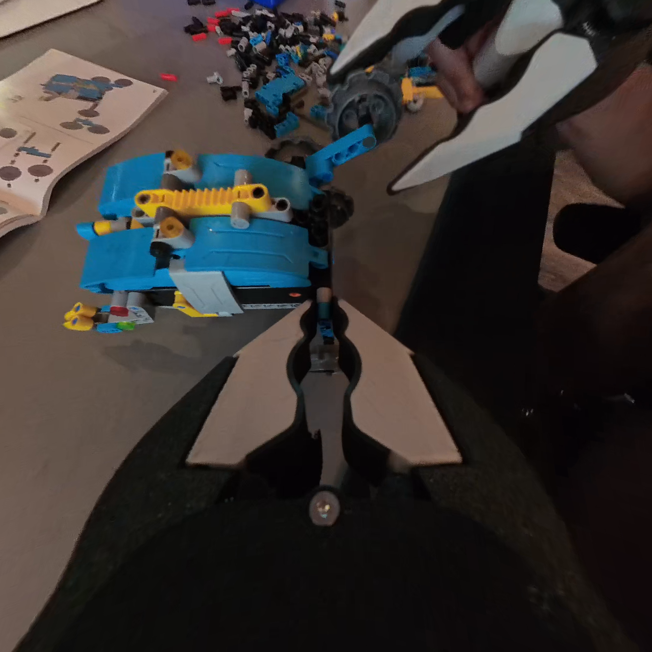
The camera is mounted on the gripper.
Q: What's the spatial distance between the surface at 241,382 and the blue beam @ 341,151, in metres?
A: Roughly 0.122 metres.
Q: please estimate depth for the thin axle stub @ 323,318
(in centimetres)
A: Roughly 13.5 centimetres.
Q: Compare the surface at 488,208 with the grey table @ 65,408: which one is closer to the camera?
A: The grey table @ 65,408.
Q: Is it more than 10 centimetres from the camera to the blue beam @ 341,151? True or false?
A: True.
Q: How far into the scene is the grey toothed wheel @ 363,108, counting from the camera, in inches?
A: Roughly 5.3 inches.
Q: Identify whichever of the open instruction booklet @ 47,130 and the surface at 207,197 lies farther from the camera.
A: The open instruction booklet @ 47,130.
